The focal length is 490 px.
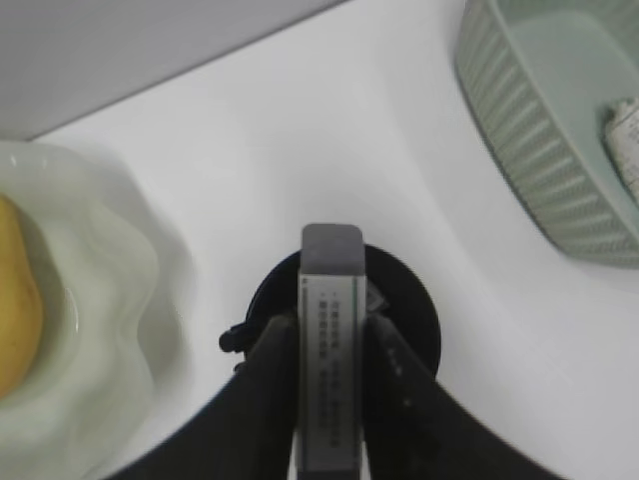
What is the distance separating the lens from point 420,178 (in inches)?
12.94

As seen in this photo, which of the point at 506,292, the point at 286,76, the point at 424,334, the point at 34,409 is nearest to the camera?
the point at 424,334

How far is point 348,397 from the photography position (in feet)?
0.362

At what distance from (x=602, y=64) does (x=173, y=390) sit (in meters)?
0.363

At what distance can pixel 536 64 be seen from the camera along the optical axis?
13.78 inches

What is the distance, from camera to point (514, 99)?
274 millimetres

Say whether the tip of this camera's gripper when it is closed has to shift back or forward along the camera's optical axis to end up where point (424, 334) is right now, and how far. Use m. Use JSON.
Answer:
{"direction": "forward", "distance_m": 0.093}

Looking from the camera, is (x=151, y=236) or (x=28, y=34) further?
(x=151, y=236)

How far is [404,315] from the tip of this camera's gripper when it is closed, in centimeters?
10.5

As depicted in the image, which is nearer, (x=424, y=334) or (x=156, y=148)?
(x=424, y=334)

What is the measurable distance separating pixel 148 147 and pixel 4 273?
11.2 cm

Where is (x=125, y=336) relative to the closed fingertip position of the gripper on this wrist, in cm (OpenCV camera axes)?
(-10.5, 2.4, 14.0)

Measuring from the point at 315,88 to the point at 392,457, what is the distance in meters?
0.291

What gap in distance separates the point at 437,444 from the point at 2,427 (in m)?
0.294

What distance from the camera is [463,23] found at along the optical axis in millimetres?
310

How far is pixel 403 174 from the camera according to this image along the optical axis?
32.9cm

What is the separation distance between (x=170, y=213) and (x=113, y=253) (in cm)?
5.2

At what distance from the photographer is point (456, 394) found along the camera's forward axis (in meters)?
0.301

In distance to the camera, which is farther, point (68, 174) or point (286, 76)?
point (286, 76)

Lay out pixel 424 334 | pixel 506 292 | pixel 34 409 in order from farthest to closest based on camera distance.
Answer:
pixel 506 292 → pixel 34 409 → pixel 424 334

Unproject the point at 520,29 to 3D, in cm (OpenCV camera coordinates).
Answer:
(14.4, -13.8, 35.5)

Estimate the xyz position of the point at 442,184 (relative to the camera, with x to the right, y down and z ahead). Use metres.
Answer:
(0.082, -0.026, 0.329)

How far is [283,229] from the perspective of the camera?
12.44 inches

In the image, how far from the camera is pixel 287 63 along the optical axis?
34.2 cm

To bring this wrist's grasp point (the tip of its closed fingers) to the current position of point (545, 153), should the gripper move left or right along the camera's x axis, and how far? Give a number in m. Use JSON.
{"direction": "right", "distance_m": 0.119}

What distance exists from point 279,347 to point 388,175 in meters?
0.242

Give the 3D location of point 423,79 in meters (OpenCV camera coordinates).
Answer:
(0.073, -0.100, 0.345)
